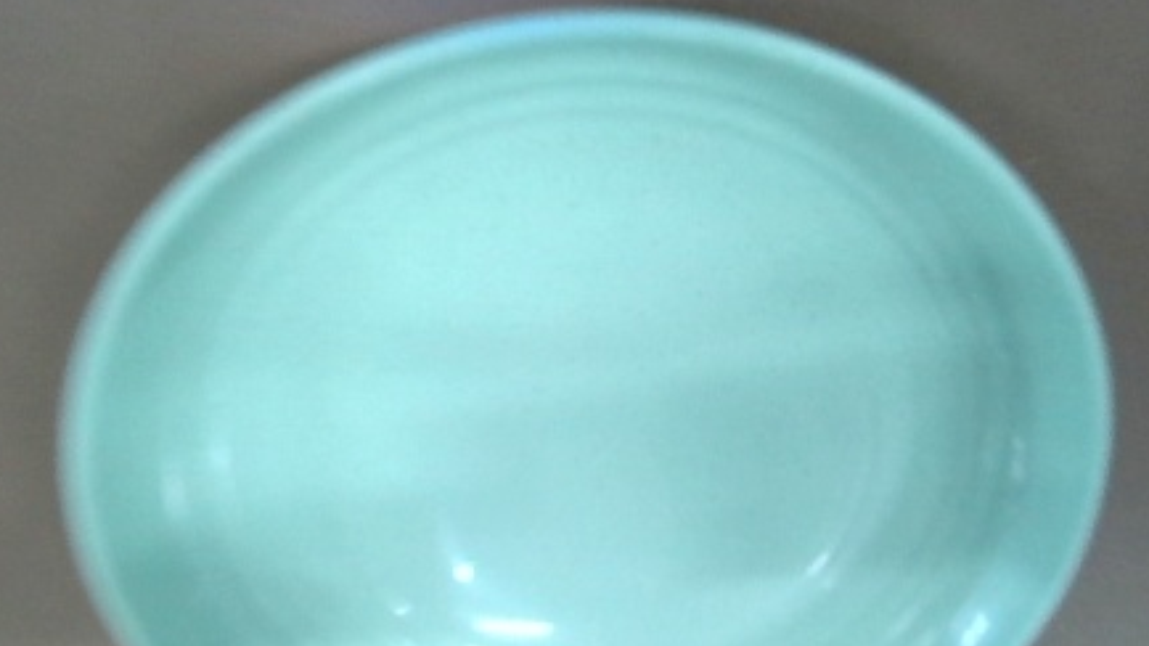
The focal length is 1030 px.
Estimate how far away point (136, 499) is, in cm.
19.3
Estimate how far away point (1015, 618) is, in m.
0.222
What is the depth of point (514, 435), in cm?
20.9
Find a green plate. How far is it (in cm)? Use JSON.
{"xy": [567, 356], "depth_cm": 19.9}
